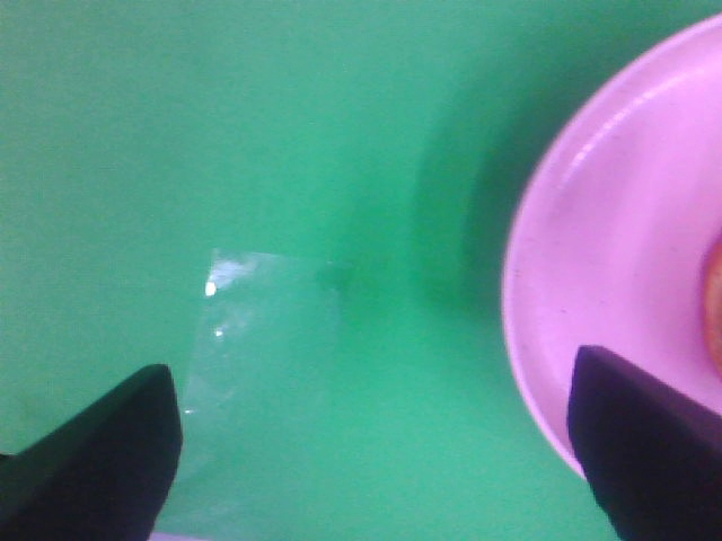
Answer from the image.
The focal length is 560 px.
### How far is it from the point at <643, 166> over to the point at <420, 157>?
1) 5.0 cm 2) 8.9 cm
2

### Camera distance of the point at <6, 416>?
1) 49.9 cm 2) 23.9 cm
2

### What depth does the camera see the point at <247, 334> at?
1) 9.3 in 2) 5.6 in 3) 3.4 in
1

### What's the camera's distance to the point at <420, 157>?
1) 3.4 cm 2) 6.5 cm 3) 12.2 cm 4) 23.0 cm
4

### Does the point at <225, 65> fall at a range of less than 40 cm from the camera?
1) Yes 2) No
1

